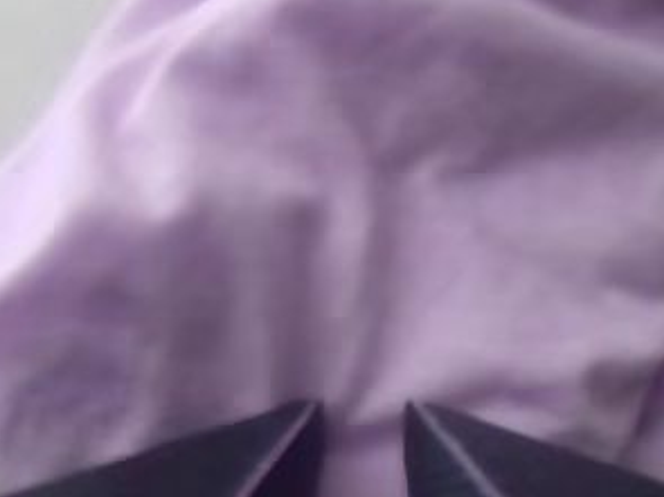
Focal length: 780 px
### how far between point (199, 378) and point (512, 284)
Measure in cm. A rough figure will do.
5

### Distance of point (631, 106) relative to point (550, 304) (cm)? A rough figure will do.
4

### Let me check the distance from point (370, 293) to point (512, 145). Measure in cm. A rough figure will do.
3

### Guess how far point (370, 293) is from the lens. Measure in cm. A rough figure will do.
11

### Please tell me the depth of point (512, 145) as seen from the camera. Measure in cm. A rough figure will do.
12

